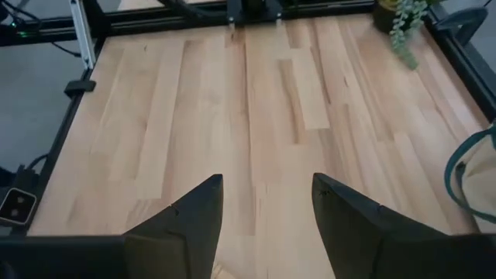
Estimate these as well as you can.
I want to know the distance between the gripper fingertips and the bag at 473,163. (in centimeters) No need to be exact.
35
